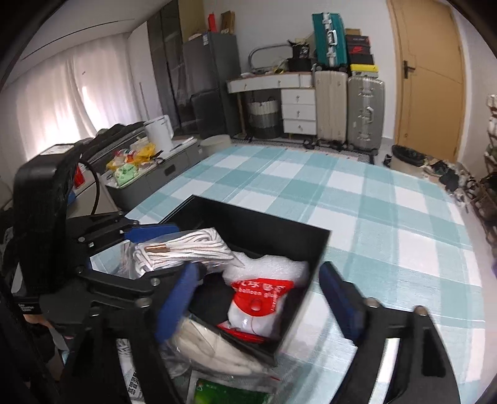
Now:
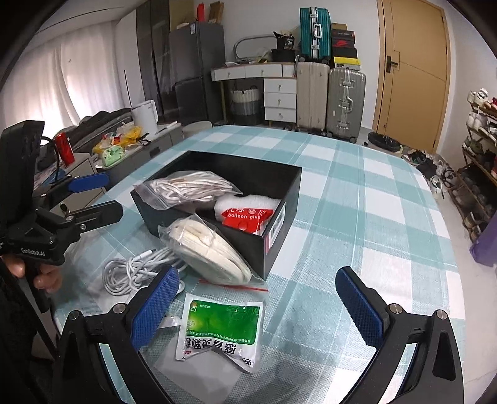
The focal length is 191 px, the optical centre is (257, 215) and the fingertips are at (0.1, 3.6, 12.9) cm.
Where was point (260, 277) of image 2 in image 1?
[272, 367]
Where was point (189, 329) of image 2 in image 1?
out of view
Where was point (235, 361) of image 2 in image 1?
out of view
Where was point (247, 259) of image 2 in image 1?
[256, 357]
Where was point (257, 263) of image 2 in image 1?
[268, 361]
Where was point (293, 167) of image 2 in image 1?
[320, 230]
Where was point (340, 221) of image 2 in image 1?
[371, 282]
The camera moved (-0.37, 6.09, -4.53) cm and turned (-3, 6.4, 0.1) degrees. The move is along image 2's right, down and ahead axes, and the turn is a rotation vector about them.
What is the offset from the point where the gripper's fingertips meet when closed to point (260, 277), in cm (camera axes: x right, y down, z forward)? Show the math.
Same point in image 1: (272, 367)
Lens distortion: too large to triangulate
Depth ≈ 17.6 cm
Right of the camera ≈ 0.2 cm
Down from the camera ≈ 6.0 cm
From the fingertips = (right, down, depth) − fingertips = (0.2, 6.0, 17.6) − (0.1, 3.6, 12.9) = (0.1, 2.4, 4.7) cm
If I closed now, would that point be between the fingertips? no
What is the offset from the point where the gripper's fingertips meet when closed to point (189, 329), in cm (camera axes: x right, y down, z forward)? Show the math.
Same point in image 1: out of view, so can't triangulate
Depth ≈ 14.0 cm
Right of the camera ≈ -6.1 cm
Down from the camera ≈ 10.2 cm
From the fingertips = (right, down, depth) − fingertips = (-6.1, 10.2, 14.0) − (0.1, 3.6, 12.9) = (-6.2, 6.6, 1.1) cm
If I closed now, would that point be between the fingertips? no
